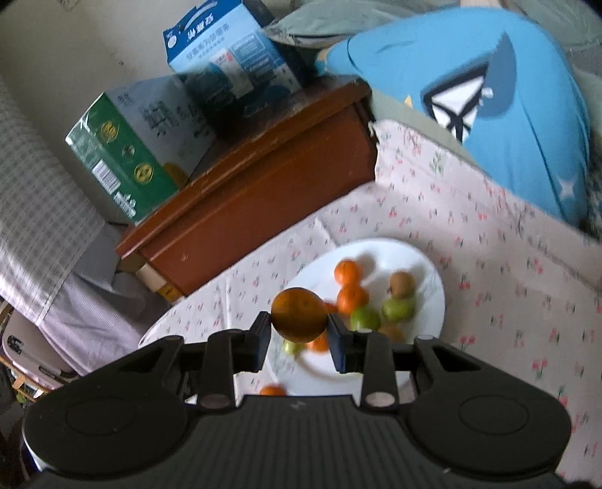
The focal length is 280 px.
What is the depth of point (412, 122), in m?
0.28
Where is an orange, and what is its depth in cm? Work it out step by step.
Location: (352, 296)
Edge pixels: (337, 307), (364, 289)
Span in the image = √((364 - 337)² + (307 - 289)²) = 32 px
Physical span ≈ 3.3 cm
Depth = focal length · physical span / span in the image = 280 · 3.3 / 32 = 28.9 cm
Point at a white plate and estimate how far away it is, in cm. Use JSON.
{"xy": [310, 374], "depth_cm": 26.2}
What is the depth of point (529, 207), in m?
0.16
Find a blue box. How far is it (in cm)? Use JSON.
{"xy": [230, 68], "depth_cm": 48.3}
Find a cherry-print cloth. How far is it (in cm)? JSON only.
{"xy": [521, 277], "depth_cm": 20.0}
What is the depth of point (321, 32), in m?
0.35
